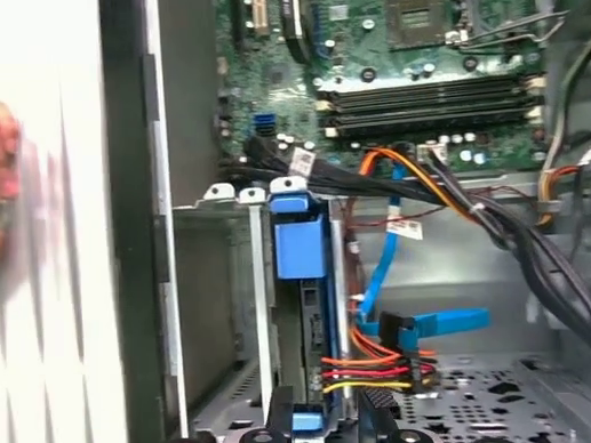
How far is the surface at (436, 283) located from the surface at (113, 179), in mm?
253mm.
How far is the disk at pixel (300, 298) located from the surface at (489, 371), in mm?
201mm.
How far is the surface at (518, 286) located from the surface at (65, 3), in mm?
460mm.
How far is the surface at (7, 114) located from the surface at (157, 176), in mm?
283mm.
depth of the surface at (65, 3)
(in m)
0.416m.
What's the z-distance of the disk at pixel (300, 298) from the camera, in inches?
8.6in.
